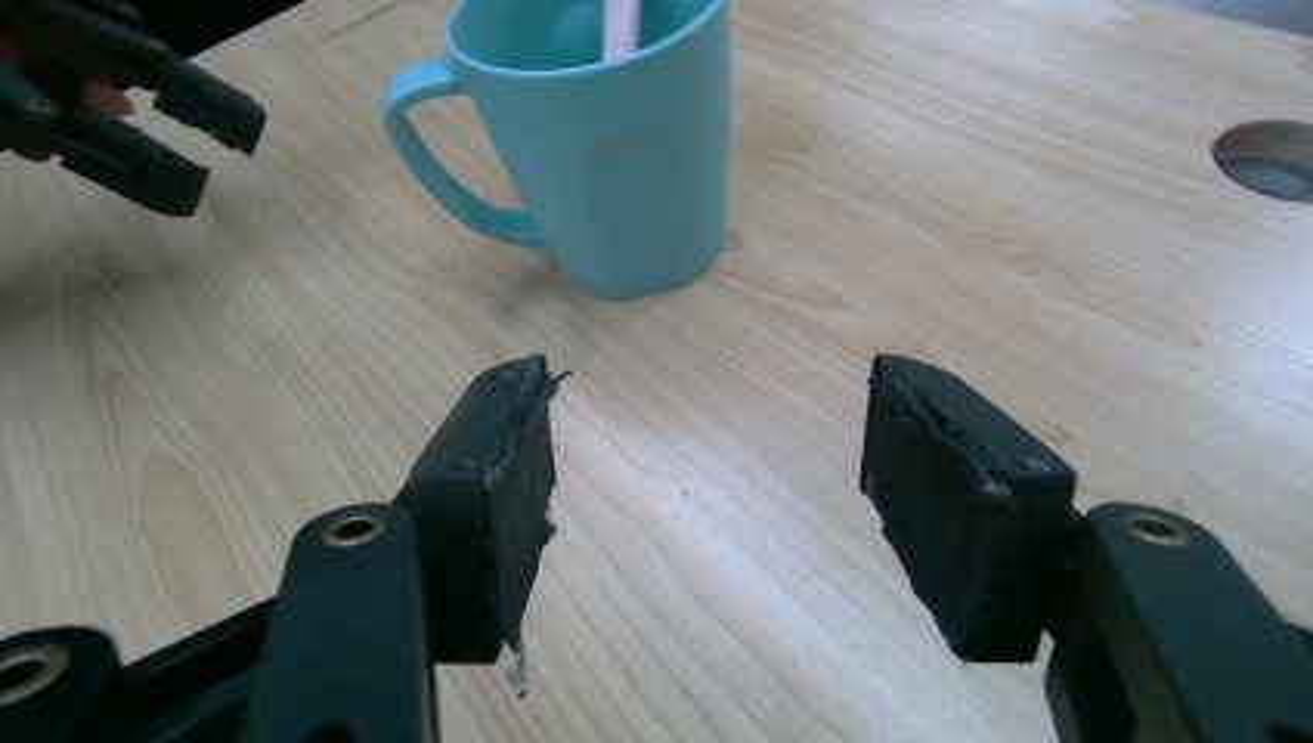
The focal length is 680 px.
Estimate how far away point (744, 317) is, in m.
0.25
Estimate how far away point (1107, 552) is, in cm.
6.4
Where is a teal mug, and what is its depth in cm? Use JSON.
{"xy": [608, 131], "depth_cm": 19.4}
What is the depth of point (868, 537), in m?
0.20
